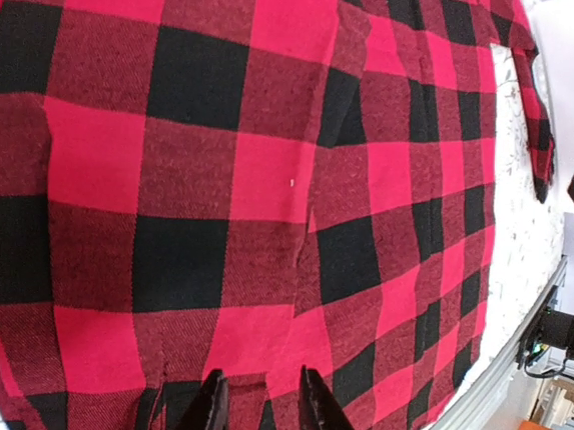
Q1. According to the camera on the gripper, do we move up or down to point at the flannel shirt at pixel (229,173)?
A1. up

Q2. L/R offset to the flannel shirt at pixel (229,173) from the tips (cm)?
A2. 1.4cm left

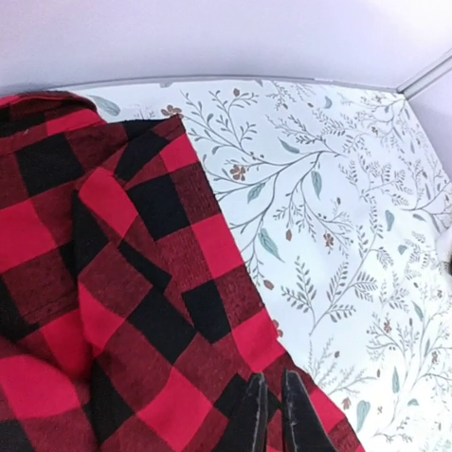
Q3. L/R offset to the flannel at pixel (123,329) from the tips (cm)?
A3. 8.2cm left

